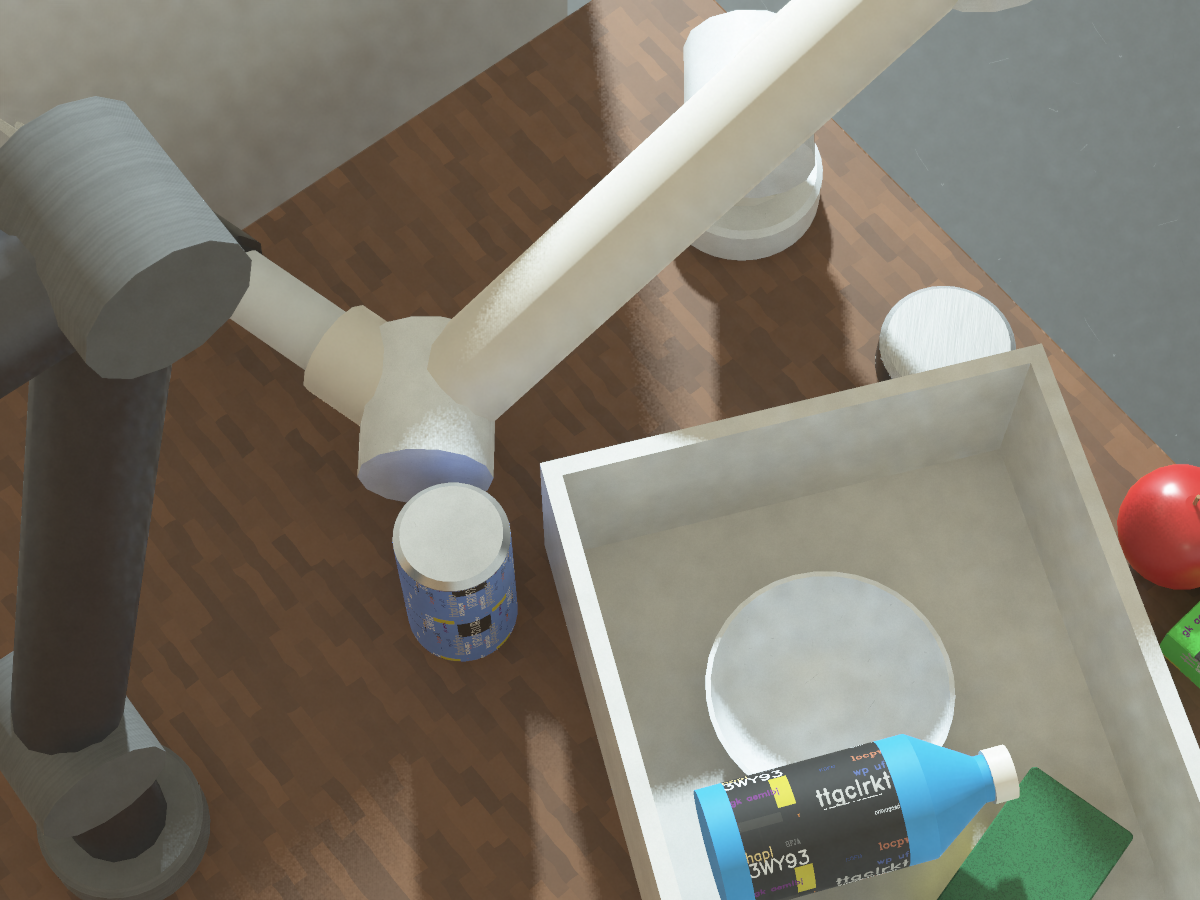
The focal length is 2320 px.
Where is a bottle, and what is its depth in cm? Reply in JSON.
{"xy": [845, 815], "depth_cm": 122.8}
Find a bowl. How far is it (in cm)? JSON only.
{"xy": [825, 671], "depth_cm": 137.8}
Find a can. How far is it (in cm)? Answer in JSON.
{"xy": [456, 571], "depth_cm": 128.1}
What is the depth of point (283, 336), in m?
1.378
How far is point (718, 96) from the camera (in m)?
1.280
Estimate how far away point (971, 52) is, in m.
2.513
